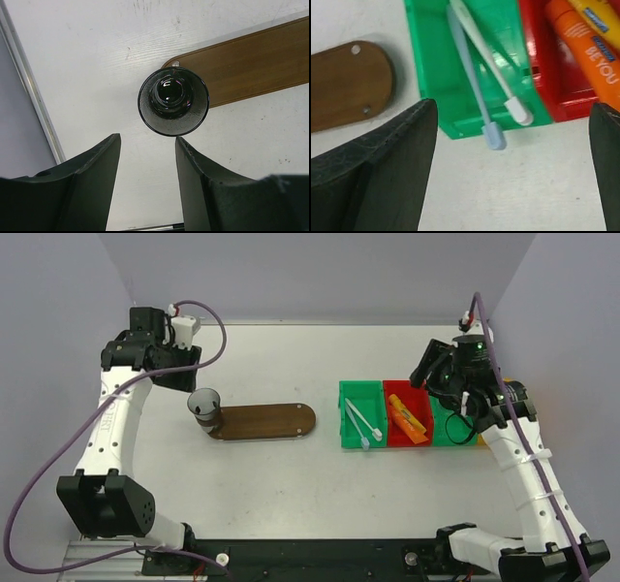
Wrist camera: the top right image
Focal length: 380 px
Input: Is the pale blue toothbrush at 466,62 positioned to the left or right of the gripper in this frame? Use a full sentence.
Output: To bring the tool in line with the pale blue toothbrush at 466,62, nudge it left.
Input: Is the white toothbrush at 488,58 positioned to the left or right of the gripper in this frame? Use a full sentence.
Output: To bring the tool in line with the white toothbrush at 488,58, nudge it left.
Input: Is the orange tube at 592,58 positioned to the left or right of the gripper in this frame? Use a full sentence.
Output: To bring the tool in line with the orange tube at 592,58, nudge it right.
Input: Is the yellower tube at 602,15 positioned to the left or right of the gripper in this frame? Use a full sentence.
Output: To bring the tool in line with the yellower tube at 602,15, nudge it right.
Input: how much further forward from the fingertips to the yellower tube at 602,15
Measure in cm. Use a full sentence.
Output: In the gripper's forward direction, the gap from the tips to the yellower tube at 602,15 measures 19.1 centimeters.
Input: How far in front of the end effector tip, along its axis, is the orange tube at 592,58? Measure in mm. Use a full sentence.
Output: Ignoring sideways offset, the orange tube at 592,58 is ahead of the fingertips along the approach axis by 149 millimeters.
